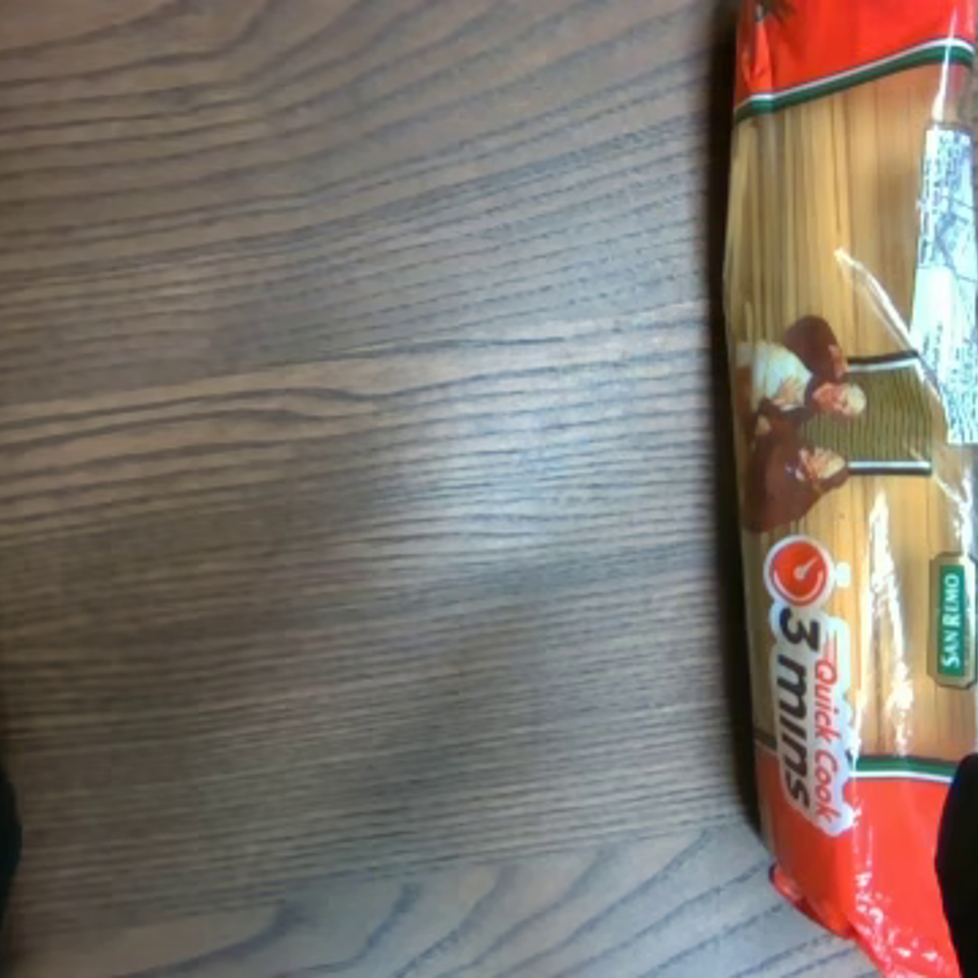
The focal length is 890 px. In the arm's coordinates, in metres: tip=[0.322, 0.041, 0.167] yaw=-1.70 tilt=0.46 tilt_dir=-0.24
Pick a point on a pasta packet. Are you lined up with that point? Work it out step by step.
Pasta packet: at (873, 446)
Where the gripper would land: (429, 605)
Offset right in the image ≈ 0.111 m
Offset up in the image ≈ 0.047 m
Image right, in the arm's axes = (cos(yaw), sin(yaw)) = (cos(-1.70), sin(-1.70)) = (-0.129, -0.992)
Image up, in the arm's axes = (-sin(yaw), cos(yaw)) = (0.992, -0.129)
Move = offset right × image right + offset up × image up = 0.111 × (-0.129, -0.992) + 0.047 × (0.992, -0.129) = (0.032, -0.116) m
Goal = tip + move = (0.322, 0.041) + (0.032, -0.116) = (0.354, -0.075) m
Distance to move = √(0.032² + (-0.116)²) = 0.120 m
Lined up (within 0.02 m)? 0.120 ≥ 0.02, so no
